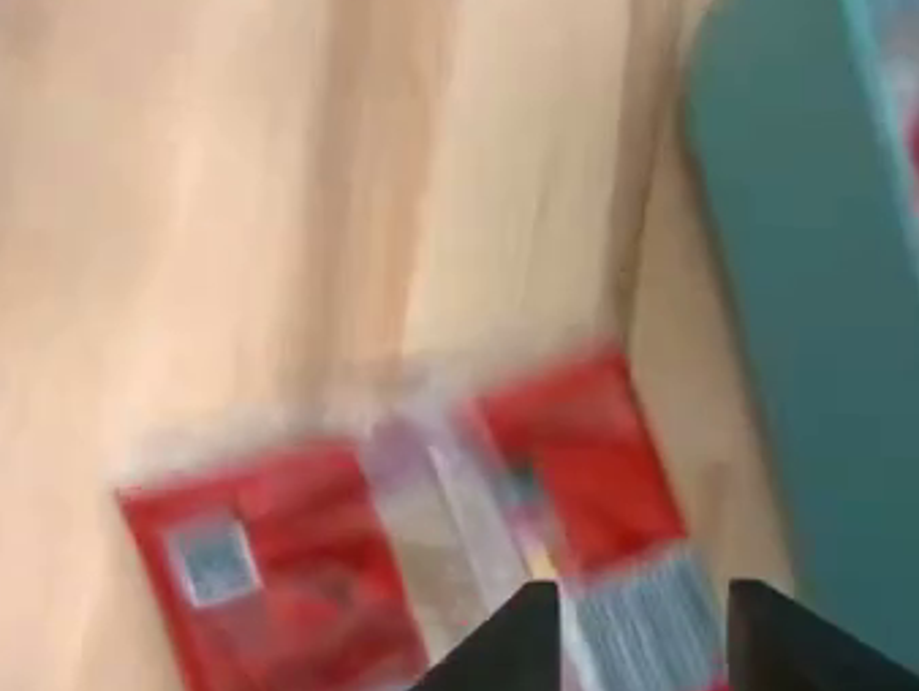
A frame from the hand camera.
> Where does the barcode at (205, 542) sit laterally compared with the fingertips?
Left: 81 millimeters.
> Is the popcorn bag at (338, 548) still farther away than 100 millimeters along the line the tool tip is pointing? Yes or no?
No.
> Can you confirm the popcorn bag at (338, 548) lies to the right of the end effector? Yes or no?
No.
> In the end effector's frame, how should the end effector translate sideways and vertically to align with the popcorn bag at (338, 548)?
Left: 58 millimeters and down: 22 millimeters.
